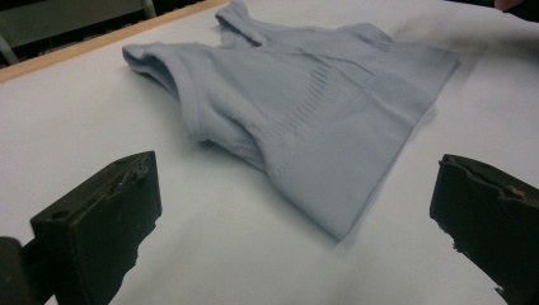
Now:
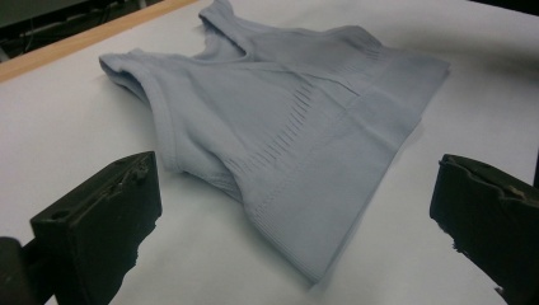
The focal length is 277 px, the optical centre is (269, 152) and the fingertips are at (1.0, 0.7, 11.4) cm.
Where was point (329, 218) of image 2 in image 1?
[351, 182]
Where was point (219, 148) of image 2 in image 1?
[241, 115]
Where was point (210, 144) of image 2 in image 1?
[233, 112]
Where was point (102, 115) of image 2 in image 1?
[124, 98]
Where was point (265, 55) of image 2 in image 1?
[280, 45]
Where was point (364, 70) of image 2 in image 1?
[377, 58]
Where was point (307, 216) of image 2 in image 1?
[328, 179]
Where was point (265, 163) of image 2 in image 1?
[285, 131]
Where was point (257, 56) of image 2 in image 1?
[272, 46]
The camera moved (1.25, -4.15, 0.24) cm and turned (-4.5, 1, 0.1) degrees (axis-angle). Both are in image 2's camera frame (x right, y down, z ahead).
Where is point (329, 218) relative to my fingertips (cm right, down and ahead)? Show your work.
Match in image 1: (351, 182)
Lens distortion: small
Corrected for the turn = (351, 182) rotated by (4.5, -1, -0.1) degrees = (345, 160)
Disparity in y = 160 - 218 = -58 px
Pixels from centre = 160 - 152 = 8 px
Depth = (focal length * move down - pixels from centre * move ahead) / disparity = (277 * (-4.15) - 8 * 0.24) / (-58) = (-1149.55 - 1.92) / (-58) = -1151.47 / (-58) = 19.9 cm
Right of the camera = (x - centre x) * depth / focal length = (329 - 269) * 19.9 / 277 = 4.3 cm
Down from the camera = (y - centre y) * depth / focal length = (218 - 152) * 19.9 / 277 = 4.7 cm
From the fingertips = (right, down, depth) - fingertips = (4.3, 4.7, 19.9) - (1.0, 0.7, 11.4) = (3.3, 4.0, 8.5) cm
Would the fingertips close on that exact spot? no
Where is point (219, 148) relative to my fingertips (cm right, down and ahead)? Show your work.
Match in image 1: (241, 115)
Lens distortion: small
Corrected for the turn = (241, 115) rotated by (4.5, -1, -0.1) degrees = (236, 93)
Disparity in y = 93 - 148 = -55 px
Pixels from centre = 93 - 152 = -59 px
Depth = (focal length * move down - pixels from centre * move ahead) / disparity = (277 * (-4.15) - (-59) * 0.24) / (-55) = (-1149.55 - (-14.16)) / (-55) = -1135.39 / (-55) = 20.6 cm
Right of the camera = (x - centre x) * depth / focal length = (219 - 269) * 20.6 / 277 = -3.7 cm
Down from the camera = (y - centre y) * depth / focal length = (148 - 152) * 20.6 / 277 = -0.3 cm
From the fingertips = (right, down, depth) - fingertips = (-3.7, -0.3, 20.6) - (1.0, 0.7, 11.4) = (-4.7, -1.0, 9.2) cm
Would the fingertips close on that exact spot? no
